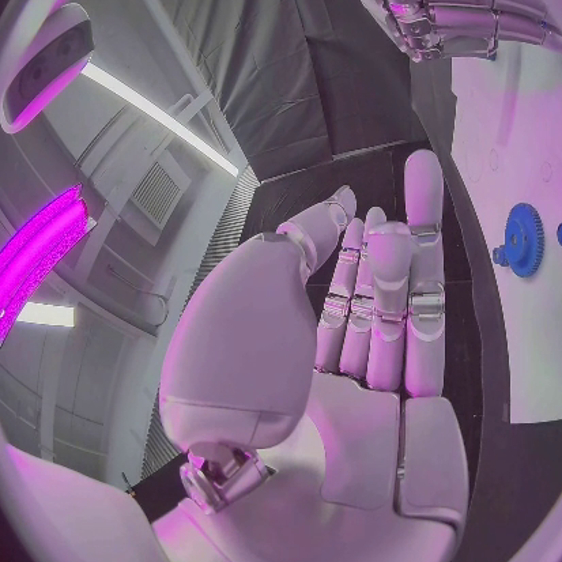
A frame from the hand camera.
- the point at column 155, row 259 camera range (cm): 145.1
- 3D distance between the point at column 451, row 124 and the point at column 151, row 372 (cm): 175.6
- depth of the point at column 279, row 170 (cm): 128.5
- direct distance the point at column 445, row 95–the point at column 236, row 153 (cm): 225.8
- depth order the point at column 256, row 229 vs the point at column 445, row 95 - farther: point at column 256, row 229
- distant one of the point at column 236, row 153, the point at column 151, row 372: point at column 236, row 153
